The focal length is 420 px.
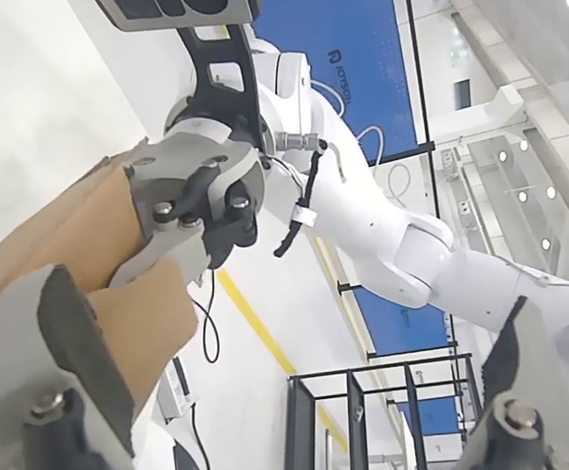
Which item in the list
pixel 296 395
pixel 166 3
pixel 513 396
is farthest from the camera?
pixel 296 395

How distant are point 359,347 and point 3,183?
4.582 metres

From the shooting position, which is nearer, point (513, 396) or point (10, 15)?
point (513, 396)

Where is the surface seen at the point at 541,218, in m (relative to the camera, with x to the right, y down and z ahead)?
(3.449, -0.235, 5.506)

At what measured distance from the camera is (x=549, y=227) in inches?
210.44

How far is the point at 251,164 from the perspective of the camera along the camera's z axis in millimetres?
217

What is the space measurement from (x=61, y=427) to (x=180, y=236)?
0.109m

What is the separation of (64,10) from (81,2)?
1313 millimetres

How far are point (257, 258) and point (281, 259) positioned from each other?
0.443 meters

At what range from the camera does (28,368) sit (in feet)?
0.268

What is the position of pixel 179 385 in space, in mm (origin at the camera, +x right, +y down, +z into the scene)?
(-366, 521, 1417)

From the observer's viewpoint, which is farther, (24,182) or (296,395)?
(296,395)

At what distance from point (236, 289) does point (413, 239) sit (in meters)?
1.765

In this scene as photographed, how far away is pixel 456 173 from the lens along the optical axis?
19.096ft

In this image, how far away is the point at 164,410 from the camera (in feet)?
4.534

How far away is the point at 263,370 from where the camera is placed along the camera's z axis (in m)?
2.247

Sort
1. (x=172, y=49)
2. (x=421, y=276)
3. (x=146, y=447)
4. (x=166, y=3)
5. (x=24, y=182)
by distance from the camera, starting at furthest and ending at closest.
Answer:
(x=172, y=49) > (x=146, y=447) > (x=421, y=276) > (x=24, y=182) > (x=166, y=3)

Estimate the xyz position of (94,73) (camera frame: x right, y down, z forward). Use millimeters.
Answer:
(-219, -187, 504)

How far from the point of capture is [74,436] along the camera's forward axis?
0.068 meters

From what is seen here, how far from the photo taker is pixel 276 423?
2268 millimetres

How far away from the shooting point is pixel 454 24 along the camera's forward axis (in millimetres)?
5979

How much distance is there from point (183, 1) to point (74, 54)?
1.214 ft
